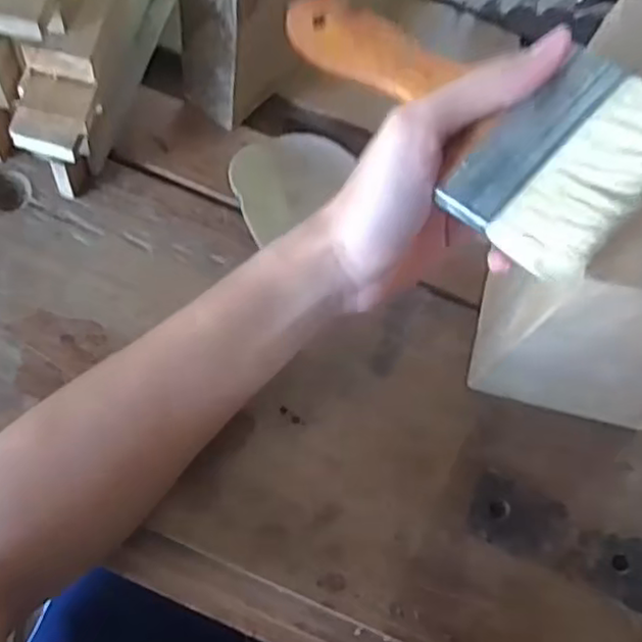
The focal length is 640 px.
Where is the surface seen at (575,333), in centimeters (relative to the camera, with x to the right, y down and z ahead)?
(11.0, 1.1, 32.1)

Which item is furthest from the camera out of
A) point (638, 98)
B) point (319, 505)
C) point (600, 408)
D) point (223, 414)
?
point (600, 408)

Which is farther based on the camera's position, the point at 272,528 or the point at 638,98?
the point at 272,528

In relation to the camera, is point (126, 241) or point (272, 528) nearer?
point (272, 528)

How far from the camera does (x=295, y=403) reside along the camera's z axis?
382 mm

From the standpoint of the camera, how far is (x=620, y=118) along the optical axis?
0.283m

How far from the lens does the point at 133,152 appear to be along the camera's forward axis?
431 millimetres

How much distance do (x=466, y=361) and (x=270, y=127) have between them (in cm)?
20.9

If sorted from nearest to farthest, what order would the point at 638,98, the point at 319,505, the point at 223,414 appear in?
the point at 638,98
the point at 223,414
the point at 319,505

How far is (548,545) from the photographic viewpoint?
0.376m

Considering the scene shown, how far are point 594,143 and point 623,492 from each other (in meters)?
0.215

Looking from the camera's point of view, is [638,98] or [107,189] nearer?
[638,98]

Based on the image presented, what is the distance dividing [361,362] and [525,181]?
5.80 inches

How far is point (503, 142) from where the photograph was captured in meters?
0.295

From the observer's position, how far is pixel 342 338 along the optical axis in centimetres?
40.8

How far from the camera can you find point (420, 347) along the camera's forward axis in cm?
40.9

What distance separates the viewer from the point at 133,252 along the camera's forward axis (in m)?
0.404

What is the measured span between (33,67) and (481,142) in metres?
0.219

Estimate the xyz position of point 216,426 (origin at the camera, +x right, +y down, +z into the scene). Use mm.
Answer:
(-56, 57, 329)

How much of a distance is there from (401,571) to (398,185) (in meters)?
0.205

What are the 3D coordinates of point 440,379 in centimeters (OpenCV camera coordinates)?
(6.7, 4.0, 40.2)

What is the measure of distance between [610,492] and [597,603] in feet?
0.212

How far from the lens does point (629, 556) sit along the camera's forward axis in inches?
15.11
